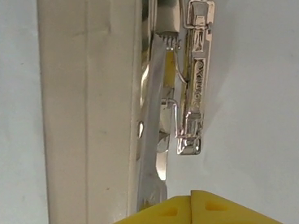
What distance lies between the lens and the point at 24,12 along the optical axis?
0.413 feet

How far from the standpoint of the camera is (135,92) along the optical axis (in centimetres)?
14.0

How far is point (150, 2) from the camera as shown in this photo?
125 mm

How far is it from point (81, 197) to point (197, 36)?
95mm

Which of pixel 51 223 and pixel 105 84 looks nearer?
pixel 105 84

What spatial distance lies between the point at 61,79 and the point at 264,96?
92mm

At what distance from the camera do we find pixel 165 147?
5.88 inches

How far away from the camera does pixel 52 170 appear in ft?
0.502

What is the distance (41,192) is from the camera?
0.157m

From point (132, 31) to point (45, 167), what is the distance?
7.4cm

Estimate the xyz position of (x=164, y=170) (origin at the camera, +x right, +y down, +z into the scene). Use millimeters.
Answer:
(8, 27, 153)

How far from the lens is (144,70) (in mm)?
135

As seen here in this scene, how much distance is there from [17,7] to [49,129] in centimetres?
5.2

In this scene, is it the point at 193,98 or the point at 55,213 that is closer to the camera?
the point at 193,98

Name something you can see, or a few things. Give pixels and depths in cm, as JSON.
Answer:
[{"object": "small metal clip", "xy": [190, 84], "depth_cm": 13.8}]

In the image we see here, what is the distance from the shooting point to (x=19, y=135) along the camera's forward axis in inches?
5.73

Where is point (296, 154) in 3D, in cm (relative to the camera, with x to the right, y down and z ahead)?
(7.7, 2.2, 15.9)

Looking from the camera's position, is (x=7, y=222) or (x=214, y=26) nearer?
(x=214, y=26)
